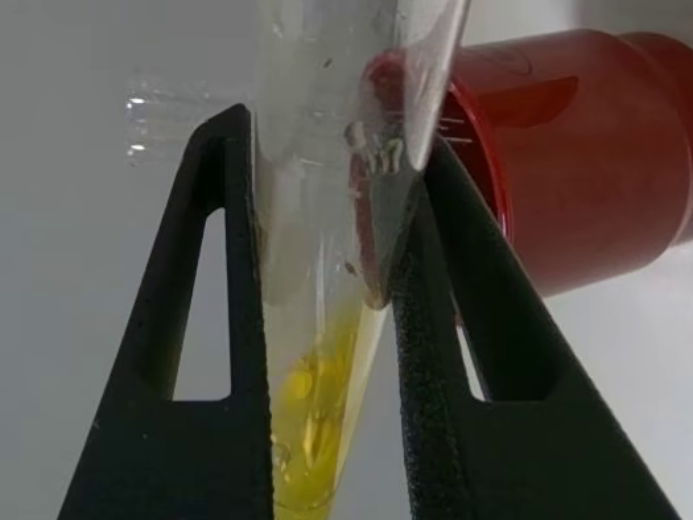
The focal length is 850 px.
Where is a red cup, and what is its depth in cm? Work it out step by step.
Location: (588, 120)
Endpoints: (540, 36), (660, 253)
Span in the image = √((660 - 540)² + (253 - 36)²) = 248 px
Physical span ≈ 7.2 cm
Depth = focal length × physical span / span in the image = 850 × 7.2 / 248 = 24.7 cm
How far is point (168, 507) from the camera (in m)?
0.071
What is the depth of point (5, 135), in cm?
35.3
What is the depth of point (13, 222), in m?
0.362
